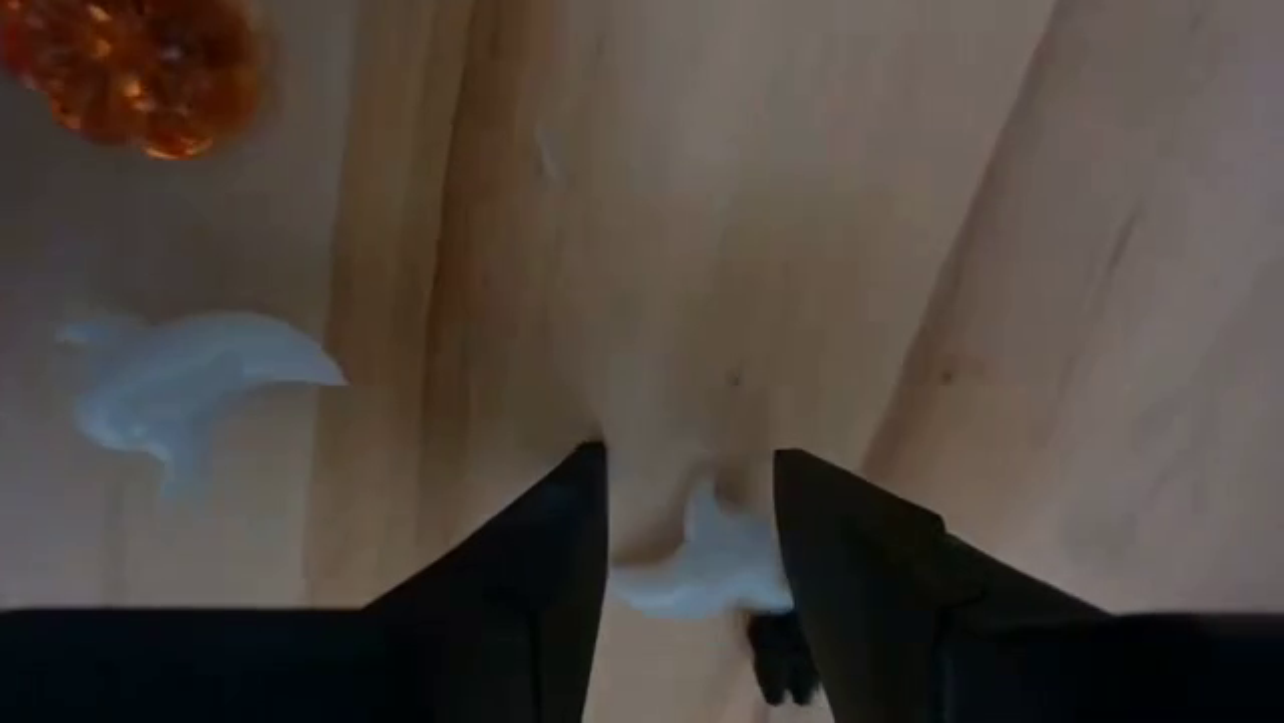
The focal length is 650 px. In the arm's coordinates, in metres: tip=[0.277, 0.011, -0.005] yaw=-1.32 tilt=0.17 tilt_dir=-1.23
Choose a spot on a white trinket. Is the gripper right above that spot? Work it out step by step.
White trinket: at (691, 567)
Going straight down, the gripper lands at: (701, 468)
Error right in the image ≈ -0.001 m
Error up in the image ≈ -0.021 m
Image right, in the arm's axes = (cos(yaw), sin(yaw)) = (cos(-1.32), sin(-1.32)) = (0.248, -0.969)
Image up, in the arm's axes = (-sin(yaw), cos(yaw)) = (0.969, 0.248)
Move = error right · image right + error up · image up = -0.001 · (0.248, -0.969) + (-0.021) · (0.969, 0.248) = (-0.021, -0.004) m
Goal = tip + move = (0.277, 0.011) + (-0.021, -0.004) = (0.256, 0.007) m
Distance to move = √((-0.021)² + (-0.004)²) = 0.021 m
Lined up (within 0.02 m)? 0.021 ≥ 0.02, so no
